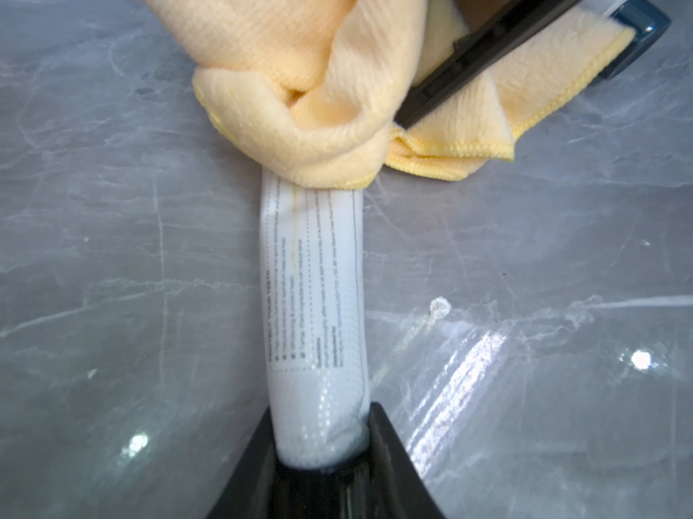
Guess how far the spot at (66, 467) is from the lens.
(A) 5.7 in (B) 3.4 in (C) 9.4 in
(B)
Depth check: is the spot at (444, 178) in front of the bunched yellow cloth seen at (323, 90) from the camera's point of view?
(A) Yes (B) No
(B)
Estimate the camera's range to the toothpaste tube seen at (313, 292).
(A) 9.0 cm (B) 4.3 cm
(A)
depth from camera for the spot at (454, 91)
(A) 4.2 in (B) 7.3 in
(A)
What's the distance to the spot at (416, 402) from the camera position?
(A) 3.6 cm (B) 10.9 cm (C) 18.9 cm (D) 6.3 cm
(B)
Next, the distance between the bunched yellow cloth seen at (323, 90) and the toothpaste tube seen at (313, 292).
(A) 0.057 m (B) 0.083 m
(A)
